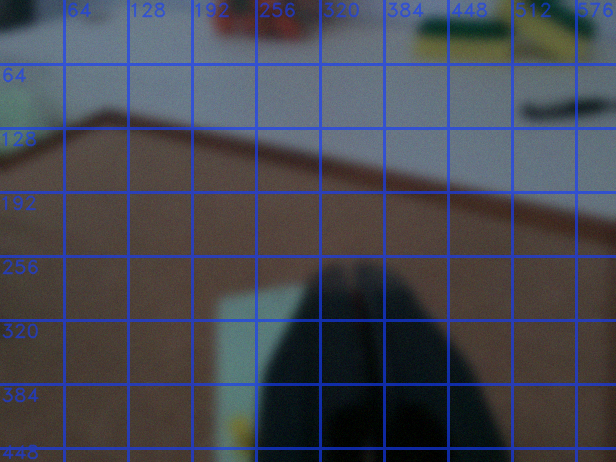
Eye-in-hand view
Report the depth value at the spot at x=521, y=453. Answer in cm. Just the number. 12.4
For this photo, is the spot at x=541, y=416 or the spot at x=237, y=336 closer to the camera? spot at x=541, y=416
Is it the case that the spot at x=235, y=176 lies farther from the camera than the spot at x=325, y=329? Yes
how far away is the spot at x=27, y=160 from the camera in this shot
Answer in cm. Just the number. 29.6
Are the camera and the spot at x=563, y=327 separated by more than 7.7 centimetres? Yes
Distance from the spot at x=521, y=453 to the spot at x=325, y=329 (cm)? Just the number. 9.5
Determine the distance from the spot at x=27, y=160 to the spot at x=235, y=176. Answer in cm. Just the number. 15.8
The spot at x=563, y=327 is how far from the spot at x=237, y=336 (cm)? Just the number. 12.5
